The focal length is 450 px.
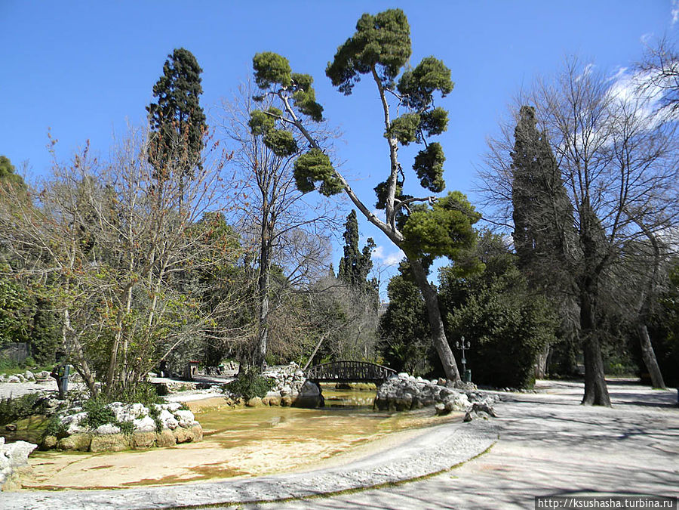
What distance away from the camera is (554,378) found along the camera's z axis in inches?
1160

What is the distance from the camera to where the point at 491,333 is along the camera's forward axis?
62.3ft

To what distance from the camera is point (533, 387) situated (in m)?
18.7

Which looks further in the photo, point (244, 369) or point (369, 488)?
point (244, 369)

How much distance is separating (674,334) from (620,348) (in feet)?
23.8

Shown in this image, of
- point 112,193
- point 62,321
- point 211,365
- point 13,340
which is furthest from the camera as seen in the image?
point 211,365

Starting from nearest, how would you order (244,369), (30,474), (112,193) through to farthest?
(30,474) → (112,193) → (244,369)

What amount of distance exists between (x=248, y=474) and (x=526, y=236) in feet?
34.0

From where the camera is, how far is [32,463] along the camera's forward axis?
21.1 ft

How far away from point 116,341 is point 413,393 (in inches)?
346

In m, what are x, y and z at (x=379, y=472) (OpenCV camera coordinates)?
(0.42, 2.33, 4.82)

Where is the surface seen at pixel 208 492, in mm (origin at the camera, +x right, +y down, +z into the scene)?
(-1200, 2172, 4133)

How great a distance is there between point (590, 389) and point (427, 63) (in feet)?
39.7

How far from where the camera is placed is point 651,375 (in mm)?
18969

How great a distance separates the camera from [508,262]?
1989cm

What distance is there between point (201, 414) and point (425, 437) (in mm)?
7937

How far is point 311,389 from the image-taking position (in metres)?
17.2

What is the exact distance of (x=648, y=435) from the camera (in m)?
6.99

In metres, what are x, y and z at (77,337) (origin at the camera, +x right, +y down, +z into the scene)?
(-5.13, 1.61, 8.82)

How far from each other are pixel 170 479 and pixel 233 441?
11.1ft

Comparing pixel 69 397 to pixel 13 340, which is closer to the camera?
pixel 69 397

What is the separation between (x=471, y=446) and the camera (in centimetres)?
627

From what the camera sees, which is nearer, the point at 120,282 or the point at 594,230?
the point at 120,282
